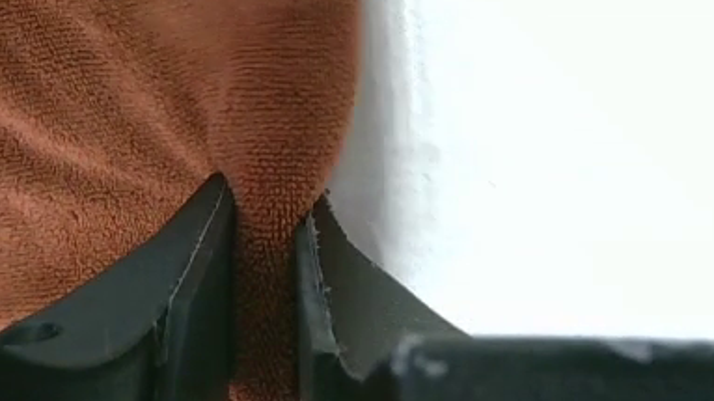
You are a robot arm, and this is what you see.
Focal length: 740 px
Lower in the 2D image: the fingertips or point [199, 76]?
the fingertips
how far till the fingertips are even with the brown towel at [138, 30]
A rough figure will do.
about 2 centimetres
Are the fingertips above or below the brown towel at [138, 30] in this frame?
below
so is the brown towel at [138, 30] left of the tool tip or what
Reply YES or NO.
YES
